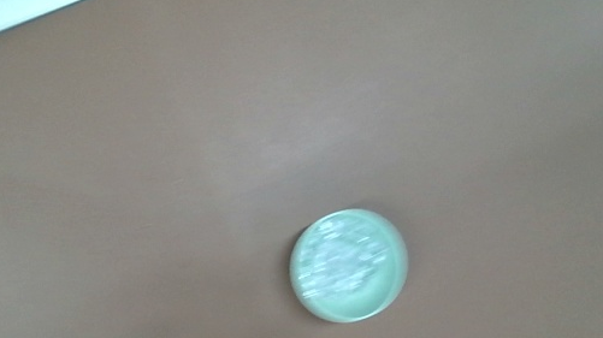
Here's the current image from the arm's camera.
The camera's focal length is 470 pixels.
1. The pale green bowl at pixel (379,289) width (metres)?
0.143 m
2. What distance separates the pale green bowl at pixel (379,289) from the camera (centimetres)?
58.8 cm
